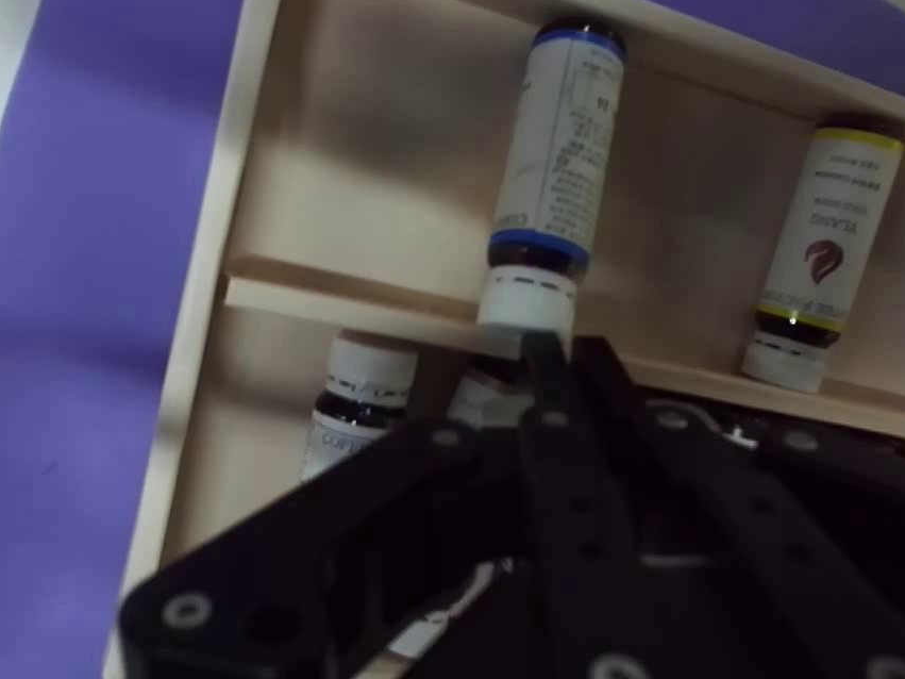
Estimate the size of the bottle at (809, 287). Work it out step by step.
True size ≈ 8.0 cm
Opposite edges: (778, 384), (867, 115)
Size in pixels = √((867 - 778)² + (384 - 115)²) = 283 px
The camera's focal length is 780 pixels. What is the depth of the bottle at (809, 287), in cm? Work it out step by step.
Depth = focal length · true size / size in pixels = 780 · 8.0 / 283 = 22.0 cm
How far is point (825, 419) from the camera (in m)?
0.225
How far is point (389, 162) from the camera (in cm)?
20.0
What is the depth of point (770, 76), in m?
0.208
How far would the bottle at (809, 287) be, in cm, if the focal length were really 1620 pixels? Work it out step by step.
Depth = focal length · true size / size in pixels = 1620 · 8.0 / 283 = 45.8 cm
